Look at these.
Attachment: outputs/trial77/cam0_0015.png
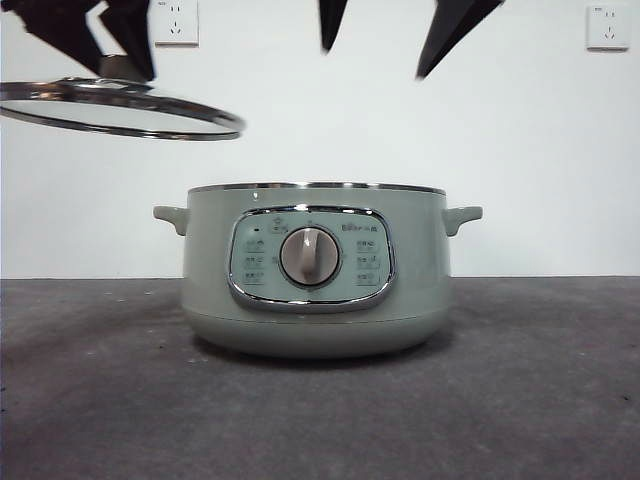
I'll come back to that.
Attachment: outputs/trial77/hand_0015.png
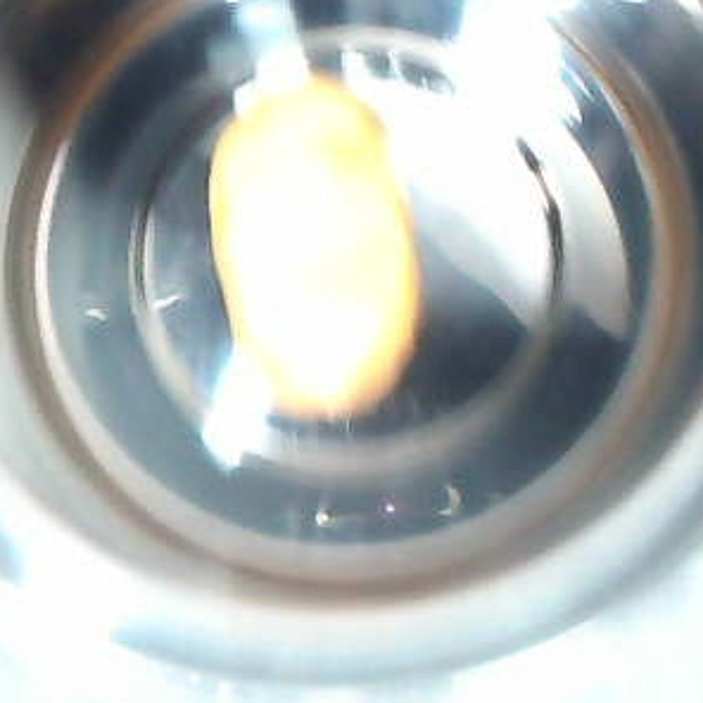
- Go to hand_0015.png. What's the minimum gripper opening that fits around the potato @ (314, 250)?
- Approximately 0.051 m
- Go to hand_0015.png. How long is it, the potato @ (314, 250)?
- Approximately 0.086 m
